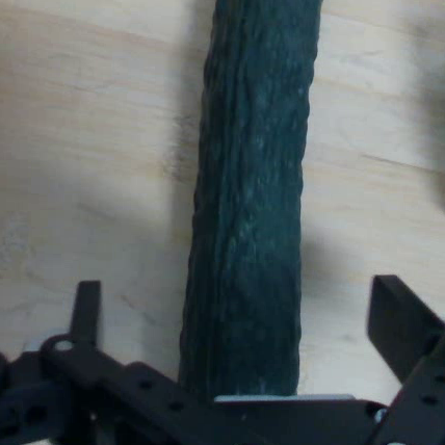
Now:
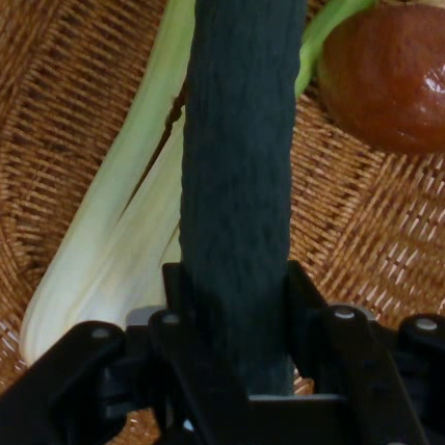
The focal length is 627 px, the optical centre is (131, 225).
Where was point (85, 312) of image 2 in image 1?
out of view
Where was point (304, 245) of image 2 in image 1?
out of view
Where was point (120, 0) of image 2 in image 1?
out of view
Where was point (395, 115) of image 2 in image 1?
out of view
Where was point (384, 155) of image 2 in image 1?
out of view
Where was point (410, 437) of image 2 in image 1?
on the gripper
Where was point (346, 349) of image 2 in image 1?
on the gripper
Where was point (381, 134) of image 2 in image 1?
out of view
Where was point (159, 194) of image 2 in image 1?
out of view
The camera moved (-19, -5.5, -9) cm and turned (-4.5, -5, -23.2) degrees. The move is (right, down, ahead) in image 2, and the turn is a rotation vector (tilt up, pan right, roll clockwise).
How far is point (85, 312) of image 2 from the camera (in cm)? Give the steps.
Match in image 1: out of view, so can't triangulate
Depth ≈ 26.9 cm
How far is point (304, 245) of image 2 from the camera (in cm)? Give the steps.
Match in image 1: out of view, so can't triangulate
Depth ≈ 31.0 cm
